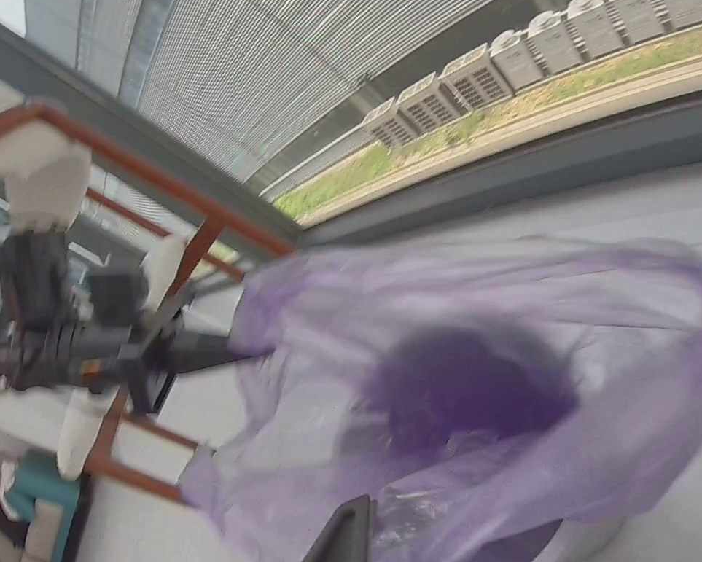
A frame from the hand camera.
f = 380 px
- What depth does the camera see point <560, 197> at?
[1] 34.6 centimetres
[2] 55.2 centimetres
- 2
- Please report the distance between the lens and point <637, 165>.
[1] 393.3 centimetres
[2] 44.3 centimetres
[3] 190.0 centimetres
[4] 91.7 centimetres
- 2
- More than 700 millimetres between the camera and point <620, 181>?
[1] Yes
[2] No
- 2
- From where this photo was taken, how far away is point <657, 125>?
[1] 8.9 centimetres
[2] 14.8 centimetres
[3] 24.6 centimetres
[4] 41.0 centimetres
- 4
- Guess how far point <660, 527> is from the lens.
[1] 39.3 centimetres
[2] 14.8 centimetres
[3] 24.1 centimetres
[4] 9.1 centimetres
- 3
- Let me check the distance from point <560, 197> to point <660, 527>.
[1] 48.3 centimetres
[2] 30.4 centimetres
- 1
